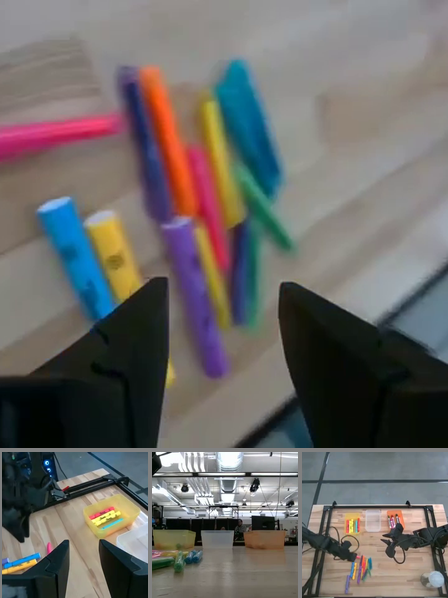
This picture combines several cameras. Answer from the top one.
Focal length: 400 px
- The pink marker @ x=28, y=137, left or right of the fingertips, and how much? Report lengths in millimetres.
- 87 millimetres to the left.
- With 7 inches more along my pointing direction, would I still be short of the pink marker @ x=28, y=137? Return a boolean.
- False
